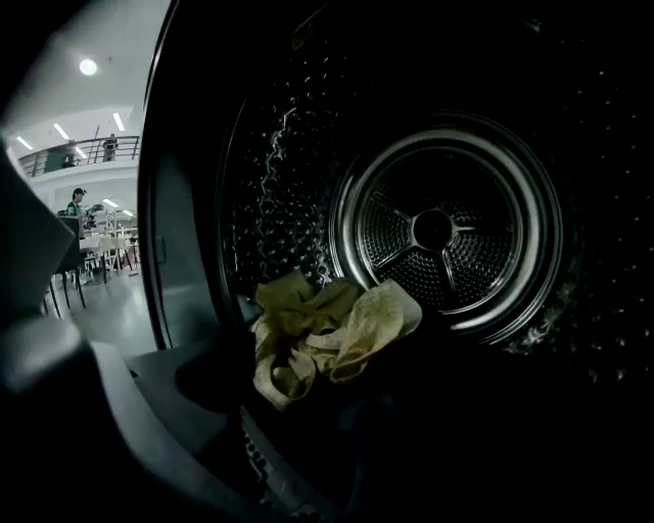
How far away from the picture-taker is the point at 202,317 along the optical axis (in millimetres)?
153

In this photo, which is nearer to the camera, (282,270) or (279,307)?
(279,307)

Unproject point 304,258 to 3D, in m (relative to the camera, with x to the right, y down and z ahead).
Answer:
(-0.059, 0.001, 0.413)

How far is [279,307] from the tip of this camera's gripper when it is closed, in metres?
0.174

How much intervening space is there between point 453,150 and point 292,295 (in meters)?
0.480

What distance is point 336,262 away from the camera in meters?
0.479

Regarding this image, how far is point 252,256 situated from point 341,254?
26.1 cm

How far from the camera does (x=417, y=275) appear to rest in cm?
36.2

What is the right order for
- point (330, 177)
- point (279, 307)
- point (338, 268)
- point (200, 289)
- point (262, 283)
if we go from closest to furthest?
point (200, 289), point (279, 307), point (262, 283), point (330, 177), point (338, 268)

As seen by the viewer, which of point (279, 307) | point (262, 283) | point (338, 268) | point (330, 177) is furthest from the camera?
point (338, 268)

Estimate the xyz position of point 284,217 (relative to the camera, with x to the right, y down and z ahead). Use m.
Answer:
(-0.101, -0.102, 0.365)

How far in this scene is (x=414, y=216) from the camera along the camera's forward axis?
35.1cm

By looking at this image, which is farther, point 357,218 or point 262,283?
point 357,218

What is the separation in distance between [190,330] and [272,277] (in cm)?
21.5

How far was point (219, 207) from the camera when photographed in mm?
210

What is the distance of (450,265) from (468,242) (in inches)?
2.63

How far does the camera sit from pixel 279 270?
0.358m

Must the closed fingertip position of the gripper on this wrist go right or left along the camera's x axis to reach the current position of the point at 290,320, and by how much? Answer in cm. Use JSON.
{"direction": "left", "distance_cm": 5.2}

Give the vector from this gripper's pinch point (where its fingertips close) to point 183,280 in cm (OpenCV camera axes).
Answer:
(-16.4, -2.7, 3.9)

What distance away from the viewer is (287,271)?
0.374 m

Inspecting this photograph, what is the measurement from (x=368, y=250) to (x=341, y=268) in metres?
0.098

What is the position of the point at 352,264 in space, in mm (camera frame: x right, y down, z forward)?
(80, 17, 463)

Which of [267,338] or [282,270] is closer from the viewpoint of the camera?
[267,338]

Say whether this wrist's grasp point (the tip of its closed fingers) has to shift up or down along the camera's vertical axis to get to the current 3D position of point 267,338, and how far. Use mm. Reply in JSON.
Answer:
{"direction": "down", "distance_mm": 46}

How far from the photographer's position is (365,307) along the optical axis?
15.5cm

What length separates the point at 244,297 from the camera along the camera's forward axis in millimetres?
280

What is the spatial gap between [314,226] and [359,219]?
0.456 ft
